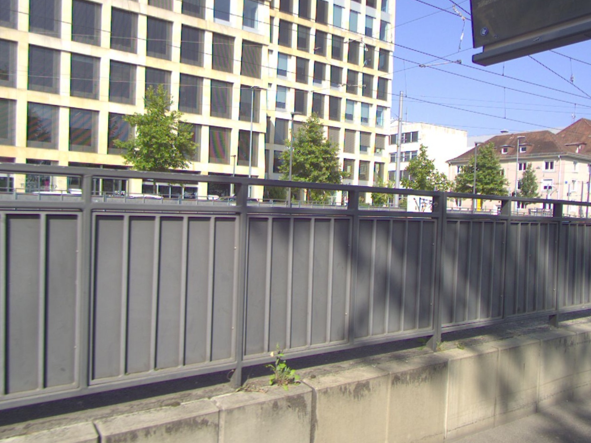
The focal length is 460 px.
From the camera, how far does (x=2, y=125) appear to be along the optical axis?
2909 cm

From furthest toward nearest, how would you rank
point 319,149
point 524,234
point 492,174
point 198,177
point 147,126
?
point 492,174
point 198,177
point 319,149
point 147,126
point 524,234

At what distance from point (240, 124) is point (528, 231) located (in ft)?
78.9

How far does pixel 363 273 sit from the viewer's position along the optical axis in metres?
2.62

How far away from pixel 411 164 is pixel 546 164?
43.8m

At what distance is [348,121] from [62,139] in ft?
128

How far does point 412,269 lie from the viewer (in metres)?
2.90

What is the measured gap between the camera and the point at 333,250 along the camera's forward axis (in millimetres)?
2505

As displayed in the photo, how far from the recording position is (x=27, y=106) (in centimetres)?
2994

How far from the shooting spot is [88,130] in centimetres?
3232

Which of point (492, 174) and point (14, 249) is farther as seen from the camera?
point (492, 174)

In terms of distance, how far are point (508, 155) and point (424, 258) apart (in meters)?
86.0

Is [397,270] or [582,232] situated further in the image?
[582,232]

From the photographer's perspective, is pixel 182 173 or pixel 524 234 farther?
pixel 182 173

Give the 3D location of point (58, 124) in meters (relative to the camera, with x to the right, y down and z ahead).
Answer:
(-16.54, -6.52, 30.89)

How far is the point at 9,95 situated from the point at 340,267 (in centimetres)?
3399

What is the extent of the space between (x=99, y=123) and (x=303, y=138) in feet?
49.2

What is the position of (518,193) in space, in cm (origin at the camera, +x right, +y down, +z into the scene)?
(2495, -308, 5461)

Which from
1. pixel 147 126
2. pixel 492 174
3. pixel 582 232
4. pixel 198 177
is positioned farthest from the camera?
pixel 492 174

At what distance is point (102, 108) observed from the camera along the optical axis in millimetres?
32480

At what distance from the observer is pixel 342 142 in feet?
201

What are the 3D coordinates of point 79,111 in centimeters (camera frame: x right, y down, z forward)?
(-1552, -755, 3183)

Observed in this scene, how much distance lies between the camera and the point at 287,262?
228 centimetres
